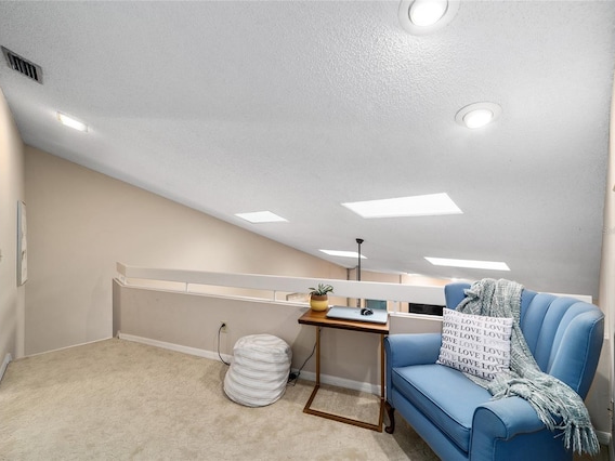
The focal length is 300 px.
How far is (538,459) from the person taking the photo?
1252mm

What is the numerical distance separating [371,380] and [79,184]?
4560 mm

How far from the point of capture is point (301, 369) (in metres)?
2.61

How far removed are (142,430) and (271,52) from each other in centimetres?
239

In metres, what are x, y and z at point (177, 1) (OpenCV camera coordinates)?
(-0.57, -0.99, 1.26)

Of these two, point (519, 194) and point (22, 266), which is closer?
point (519, 194)

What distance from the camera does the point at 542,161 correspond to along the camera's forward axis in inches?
73.1

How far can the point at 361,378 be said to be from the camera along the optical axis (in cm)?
243

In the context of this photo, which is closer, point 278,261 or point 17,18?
point 17,18

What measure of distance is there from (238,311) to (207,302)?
0.41 metres

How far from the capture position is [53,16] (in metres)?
1.51

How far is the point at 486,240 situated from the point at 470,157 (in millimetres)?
1756

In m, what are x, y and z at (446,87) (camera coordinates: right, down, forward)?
(0.66, -0.69, 1.46)

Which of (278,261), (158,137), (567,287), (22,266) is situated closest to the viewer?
(158,137)

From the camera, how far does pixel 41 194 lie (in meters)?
3.81

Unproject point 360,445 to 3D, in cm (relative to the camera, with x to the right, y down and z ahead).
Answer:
(31, 128, 180)

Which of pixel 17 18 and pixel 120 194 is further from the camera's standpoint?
pixel 120 194

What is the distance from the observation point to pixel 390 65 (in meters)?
1.39

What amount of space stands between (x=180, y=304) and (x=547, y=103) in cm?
336

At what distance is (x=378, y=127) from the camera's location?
1869mm

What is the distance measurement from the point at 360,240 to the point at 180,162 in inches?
107

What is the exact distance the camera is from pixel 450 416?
139 cm

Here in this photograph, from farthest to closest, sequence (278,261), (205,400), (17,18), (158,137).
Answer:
(278,261)
(158,137)
(205,400)
(17,18)
